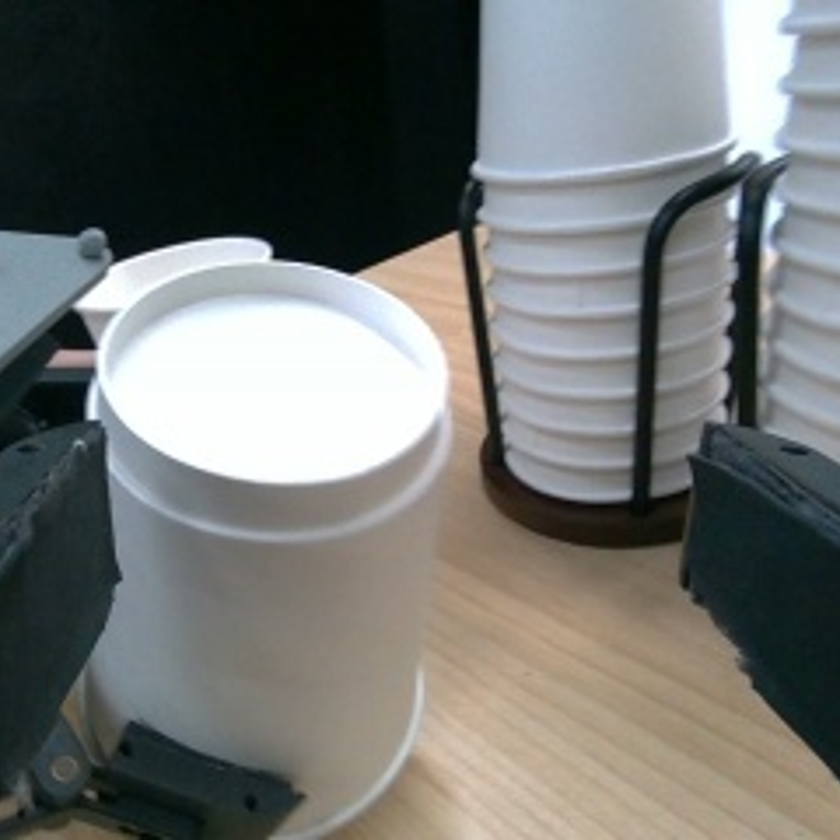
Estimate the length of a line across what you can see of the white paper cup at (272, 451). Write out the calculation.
Real span ≈ 10.5 cm
Opposite edges: (261, 767), (279, 263)
Apparent span = √((279 − 261)² + (767 − 263)²) = 504 px
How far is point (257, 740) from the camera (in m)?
0.16
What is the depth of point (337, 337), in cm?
14.3
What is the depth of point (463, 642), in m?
0.26
